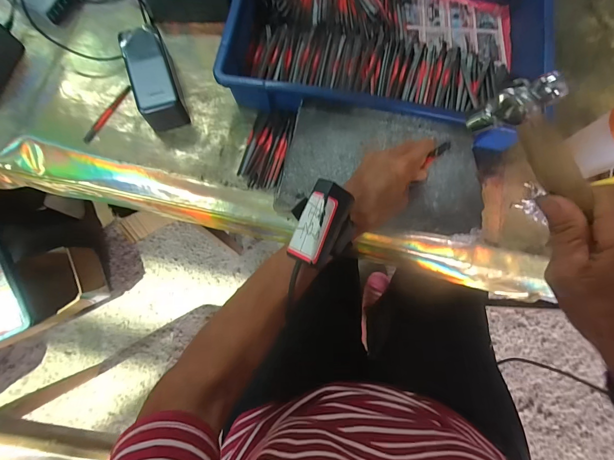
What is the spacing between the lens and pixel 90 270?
79.0cm

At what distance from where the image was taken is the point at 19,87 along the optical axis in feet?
1.483

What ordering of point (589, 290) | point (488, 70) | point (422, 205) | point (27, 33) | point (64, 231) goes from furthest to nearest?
1. point (64, 231)
2. point (27, 33)
3. point (488, 70)
4. point (422, 205)
5. point (589, 290)

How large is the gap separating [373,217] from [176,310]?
791mm

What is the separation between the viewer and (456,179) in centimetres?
37.9

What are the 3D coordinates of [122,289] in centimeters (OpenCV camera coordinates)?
(-54.0, 17.4, 89.8)

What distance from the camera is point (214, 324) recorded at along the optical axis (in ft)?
0.878

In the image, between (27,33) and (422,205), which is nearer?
(422,205)

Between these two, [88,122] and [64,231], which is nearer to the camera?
[88,122]

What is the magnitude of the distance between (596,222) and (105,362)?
105.5 centimetres

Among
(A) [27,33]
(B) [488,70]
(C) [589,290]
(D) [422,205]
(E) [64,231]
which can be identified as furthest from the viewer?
(E) [64,231]

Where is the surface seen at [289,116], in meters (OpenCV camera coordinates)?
(-0.024, -0.157, 0.425)

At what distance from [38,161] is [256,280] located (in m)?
0.385

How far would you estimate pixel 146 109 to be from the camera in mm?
389

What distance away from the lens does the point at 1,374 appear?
0.814 meters

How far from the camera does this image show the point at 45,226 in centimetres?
78.8

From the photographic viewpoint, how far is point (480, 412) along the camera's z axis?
1.401 ft

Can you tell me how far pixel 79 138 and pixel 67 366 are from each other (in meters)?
0.743

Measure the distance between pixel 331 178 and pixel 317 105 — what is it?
0.100 meters

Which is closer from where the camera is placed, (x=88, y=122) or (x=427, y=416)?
(x=427, y=416)

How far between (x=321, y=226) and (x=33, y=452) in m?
0.570

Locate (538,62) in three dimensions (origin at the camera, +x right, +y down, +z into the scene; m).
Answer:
(0.311, -0.226, 0.412)

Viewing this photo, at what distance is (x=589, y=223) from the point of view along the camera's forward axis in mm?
198
